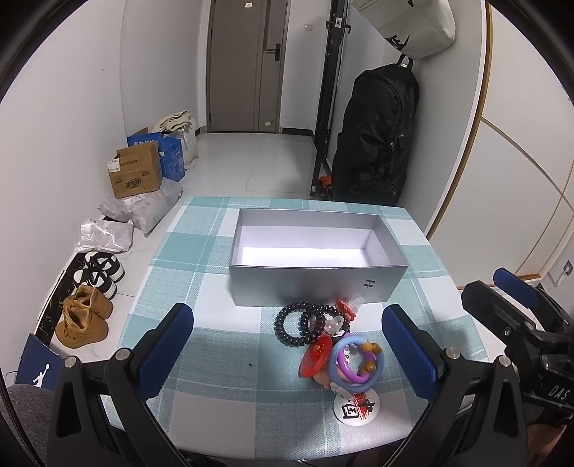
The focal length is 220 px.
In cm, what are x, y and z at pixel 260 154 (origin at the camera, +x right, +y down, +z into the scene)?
(-21.9, -76.0, 173.9)

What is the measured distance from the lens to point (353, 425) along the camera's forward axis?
0.14m

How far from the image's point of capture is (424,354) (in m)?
0.06

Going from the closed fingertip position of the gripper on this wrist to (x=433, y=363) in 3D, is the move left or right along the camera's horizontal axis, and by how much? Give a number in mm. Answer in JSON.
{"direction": "right", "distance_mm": 52}

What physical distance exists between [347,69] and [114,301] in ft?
5.20

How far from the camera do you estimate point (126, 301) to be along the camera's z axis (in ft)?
2.10

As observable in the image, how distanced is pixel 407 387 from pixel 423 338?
0.15m

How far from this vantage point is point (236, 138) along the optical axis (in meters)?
2.08

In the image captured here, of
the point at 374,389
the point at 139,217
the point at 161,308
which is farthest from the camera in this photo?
the point at 139,217

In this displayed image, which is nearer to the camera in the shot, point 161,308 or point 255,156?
point 161,308

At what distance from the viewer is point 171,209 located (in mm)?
1053

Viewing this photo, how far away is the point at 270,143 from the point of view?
6.551 feet

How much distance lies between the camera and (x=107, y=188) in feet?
2.80

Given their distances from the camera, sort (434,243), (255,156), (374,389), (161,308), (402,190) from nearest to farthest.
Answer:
(374,389) → (161,308) → (434,243) → (402,190) → (255,156)

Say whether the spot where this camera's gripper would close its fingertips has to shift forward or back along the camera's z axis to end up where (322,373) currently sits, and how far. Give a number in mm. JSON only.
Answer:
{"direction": "forward", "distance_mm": 33}

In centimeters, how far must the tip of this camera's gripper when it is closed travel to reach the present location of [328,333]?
8.8

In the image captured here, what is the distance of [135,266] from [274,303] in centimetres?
81.4

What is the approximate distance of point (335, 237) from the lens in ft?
0.97

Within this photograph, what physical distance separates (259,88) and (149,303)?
2450 millimetres

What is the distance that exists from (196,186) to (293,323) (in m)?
1.27

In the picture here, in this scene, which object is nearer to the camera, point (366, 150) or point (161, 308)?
point (161, 308)

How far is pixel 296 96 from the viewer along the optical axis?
199.6 centimetres

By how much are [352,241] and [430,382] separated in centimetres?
25.9

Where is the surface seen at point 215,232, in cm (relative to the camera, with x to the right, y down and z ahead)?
(-10.5, -1.9, 31.7)

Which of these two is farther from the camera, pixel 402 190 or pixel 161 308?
pixel 402 190

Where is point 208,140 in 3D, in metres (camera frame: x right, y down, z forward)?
(-0.799, -1.079, 2.003)

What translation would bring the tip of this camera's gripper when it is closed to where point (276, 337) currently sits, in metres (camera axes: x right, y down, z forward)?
(-0.009, 0.056, 0.075)
